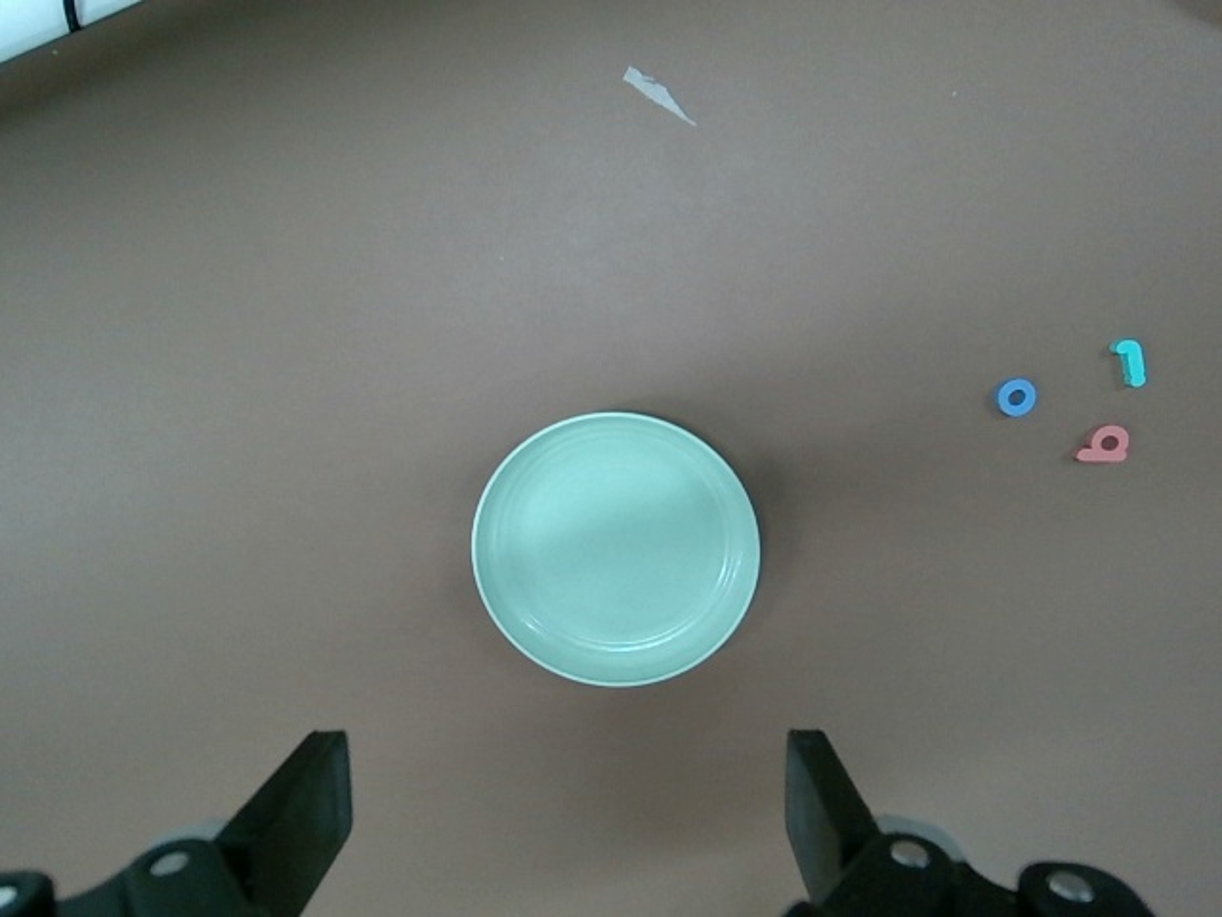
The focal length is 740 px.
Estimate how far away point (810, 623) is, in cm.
53.5
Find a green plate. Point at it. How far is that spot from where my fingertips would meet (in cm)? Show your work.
Where the fingertips would meet: at (570, 746), depth ~ 16.4 cm
Green plate: at (617, 533), depth ~ 52.1 cm
Ahead = object depth - fingertip depth = 52.1 - 16.4 = 35.7 cm
Right of the fingertips ~ 1.1 cm
Down from the fingertips ~ -1.5 cm
Distance = sqrt(ahead**2 + right**2 + down**2) = sqrt(35.7**2 + 1.1**2 + (-1.5)**2) = 35.7 cm
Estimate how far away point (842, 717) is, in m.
0.549
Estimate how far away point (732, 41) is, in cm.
45.6
